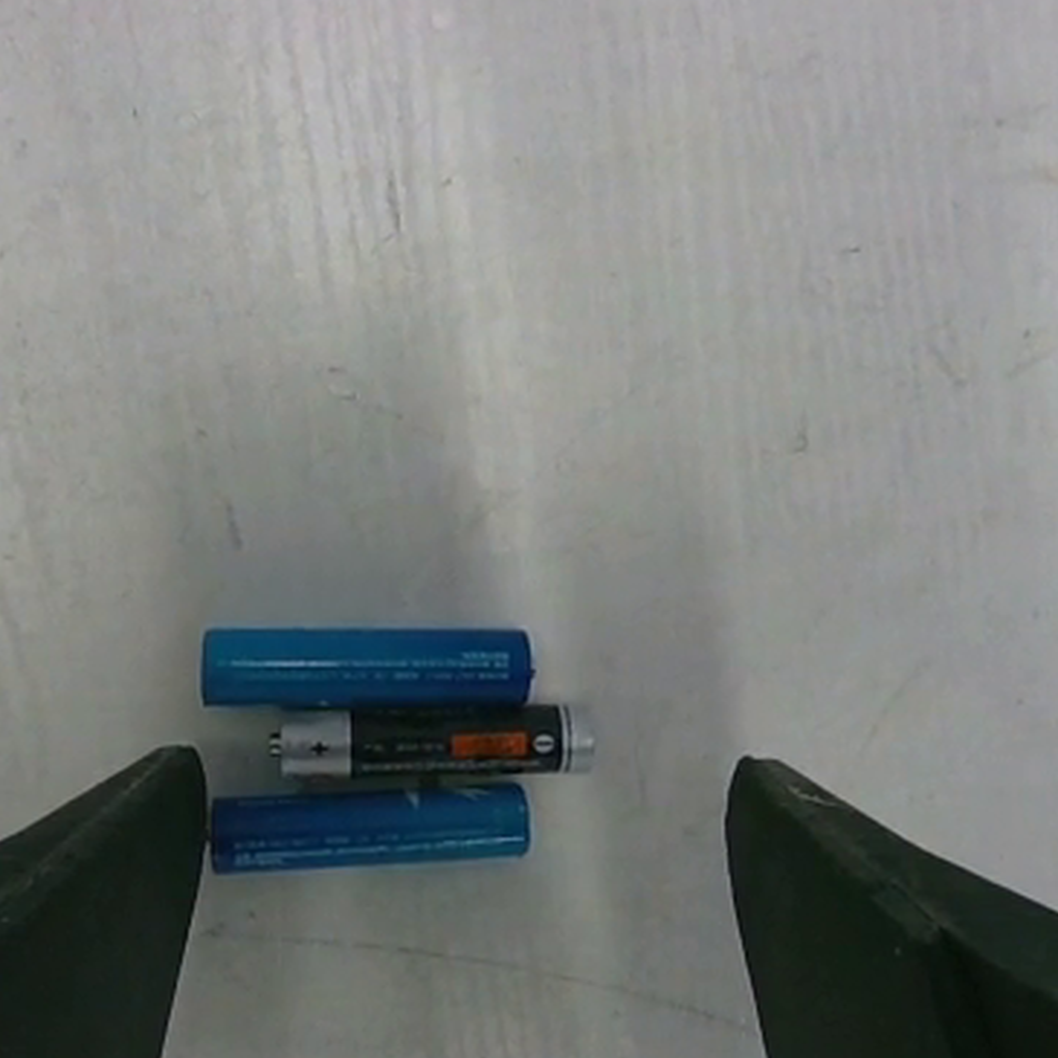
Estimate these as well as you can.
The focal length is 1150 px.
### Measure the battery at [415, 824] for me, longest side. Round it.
4 cm

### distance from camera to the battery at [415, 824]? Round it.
15 cm

